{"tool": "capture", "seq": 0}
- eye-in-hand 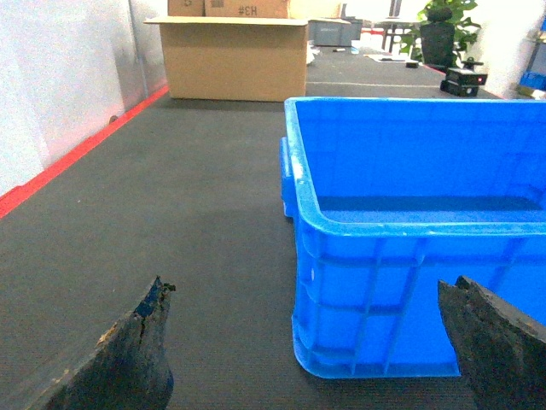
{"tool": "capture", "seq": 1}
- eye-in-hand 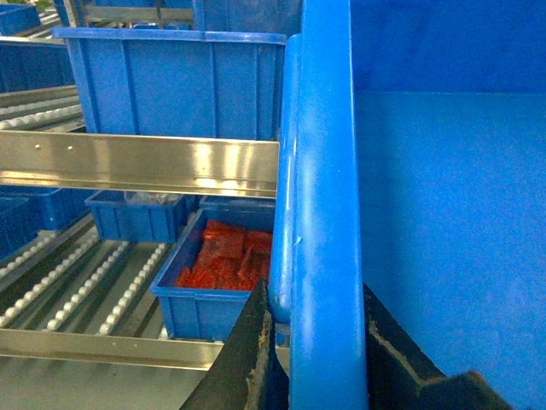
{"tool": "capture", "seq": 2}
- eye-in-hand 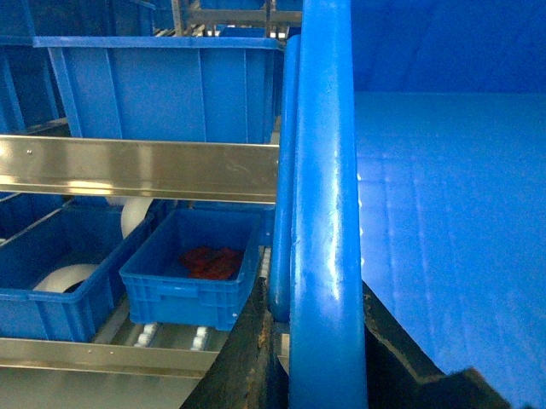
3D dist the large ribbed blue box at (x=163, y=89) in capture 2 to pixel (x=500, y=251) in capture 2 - 0.482 m
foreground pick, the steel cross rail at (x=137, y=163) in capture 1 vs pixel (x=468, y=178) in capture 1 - pixel (x=468, y=178) in capture 1
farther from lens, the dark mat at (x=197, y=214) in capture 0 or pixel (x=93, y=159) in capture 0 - pixel (x=93, y=159) in capture 0
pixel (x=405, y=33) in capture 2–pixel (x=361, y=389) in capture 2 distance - 0.234 m
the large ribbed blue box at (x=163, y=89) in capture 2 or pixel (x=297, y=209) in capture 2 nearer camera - pixel (x=297, y=209) in capture 2
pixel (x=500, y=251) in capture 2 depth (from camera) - 0.240 m
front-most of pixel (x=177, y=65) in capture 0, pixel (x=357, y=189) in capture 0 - pixel (x=357, y=189) in capture 0
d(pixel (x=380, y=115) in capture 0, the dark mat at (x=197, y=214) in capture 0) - 0.310 m
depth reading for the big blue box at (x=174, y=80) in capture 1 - 0.517 m
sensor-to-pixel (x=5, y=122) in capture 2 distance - 0.612 m
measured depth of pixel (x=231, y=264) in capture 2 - 1.113 m
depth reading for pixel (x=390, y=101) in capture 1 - 0.283 m
